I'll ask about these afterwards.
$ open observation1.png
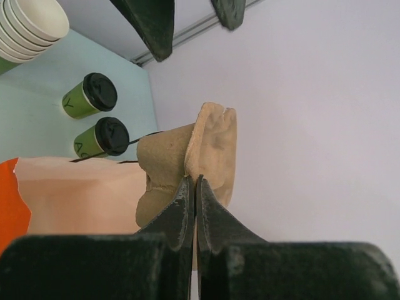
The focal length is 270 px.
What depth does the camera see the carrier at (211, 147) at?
17.7 cm
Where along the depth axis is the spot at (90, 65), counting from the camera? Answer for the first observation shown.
74.8 cm
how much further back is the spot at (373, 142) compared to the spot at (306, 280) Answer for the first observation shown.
62.3 cm
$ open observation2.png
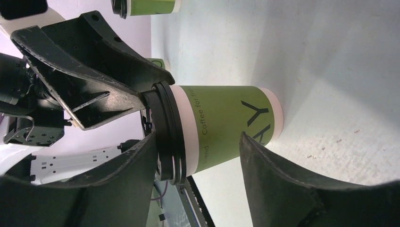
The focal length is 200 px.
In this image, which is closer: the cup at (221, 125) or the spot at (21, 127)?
The cup at (221, 125)
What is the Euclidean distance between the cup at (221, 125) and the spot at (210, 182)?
26.0 cm
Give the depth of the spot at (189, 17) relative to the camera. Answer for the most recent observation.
35.9 cm
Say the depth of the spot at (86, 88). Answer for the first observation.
56.5 cm
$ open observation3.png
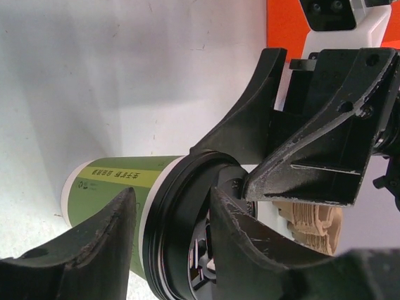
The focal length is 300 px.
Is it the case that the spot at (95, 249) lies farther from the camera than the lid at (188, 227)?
No
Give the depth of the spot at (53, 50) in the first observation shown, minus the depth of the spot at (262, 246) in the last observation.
57.4 cm
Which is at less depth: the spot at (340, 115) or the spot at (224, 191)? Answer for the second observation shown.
The spot at (340, 115)
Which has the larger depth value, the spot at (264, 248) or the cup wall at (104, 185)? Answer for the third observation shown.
The cup wall at (104, 185)
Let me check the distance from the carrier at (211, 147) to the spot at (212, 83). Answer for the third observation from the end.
73.2 cm
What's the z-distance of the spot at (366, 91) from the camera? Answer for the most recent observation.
18.7 cm
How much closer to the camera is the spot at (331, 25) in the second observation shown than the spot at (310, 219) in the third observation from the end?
56.2 cm
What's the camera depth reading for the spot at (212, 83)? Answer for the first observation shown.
87.6 cm
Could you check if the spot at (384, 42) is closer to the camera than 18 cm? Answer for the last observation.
No
